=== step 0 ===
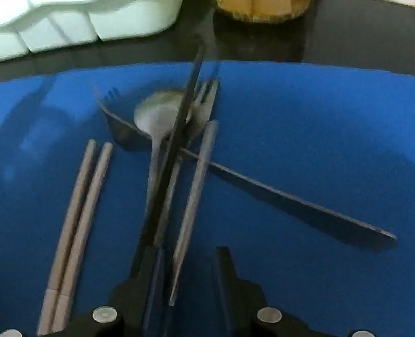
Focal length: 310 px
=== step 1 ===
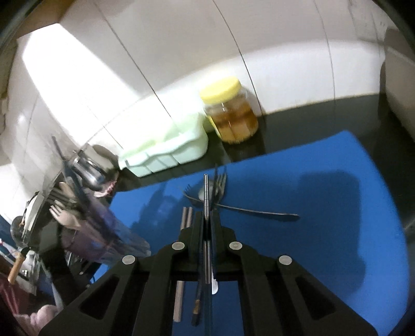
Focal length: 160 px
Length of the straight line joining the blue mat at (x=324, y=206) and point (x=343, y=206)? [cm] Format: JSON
{"estimate_cm": 2.8}
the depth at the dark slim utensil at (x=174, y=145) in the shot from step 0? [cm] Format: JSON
{"estimate_cm": 15.8}
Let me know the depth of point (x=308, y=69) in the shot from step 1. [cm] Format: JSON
{"estimate_cm": 23.0}
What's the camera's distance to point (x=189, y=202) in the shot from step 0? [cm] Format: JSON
{"estimate_cm": 15.0}
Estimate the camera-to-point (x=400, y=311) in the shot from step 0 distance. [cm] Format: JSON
{"estimate_cm": 11.2}
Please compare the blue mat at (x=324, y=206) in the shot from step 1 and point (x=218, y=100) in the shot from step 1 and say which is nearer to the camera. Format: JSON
{"estimate": "blue mat at (x=324, y=206) in the shot from step 1"}
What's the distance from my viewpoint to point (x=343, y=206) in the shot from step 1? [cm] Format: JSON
{"estimate_cm": 14.2}
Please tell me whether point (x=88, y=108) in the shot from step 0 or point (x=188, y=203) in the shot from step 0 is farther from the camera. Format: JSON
{"estimate": "point (x=88, y=108) in the shot from step 0"}
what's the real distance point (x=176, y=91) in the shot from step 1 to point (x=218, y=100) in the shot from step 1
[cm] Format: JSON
{"estimate_cm": 12.3}
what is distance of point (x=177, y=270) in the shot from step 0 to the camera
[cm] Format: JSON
{"estimate_cm": 13.2}
